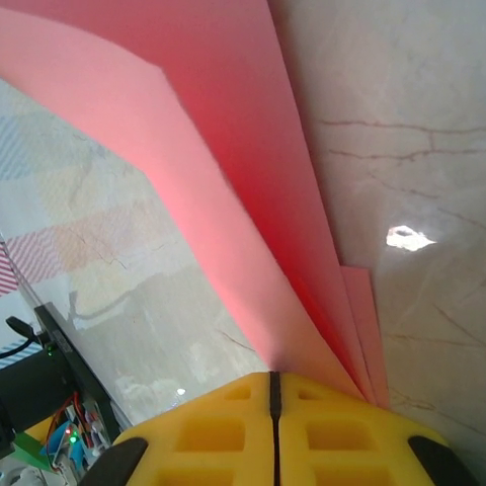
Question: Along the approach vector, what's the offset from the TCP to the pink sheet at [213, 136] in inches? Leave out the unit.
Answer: 0.3

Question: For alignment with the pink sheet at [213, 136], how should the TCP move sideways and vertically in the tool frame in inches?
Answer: 0.5 left, 2.3 up

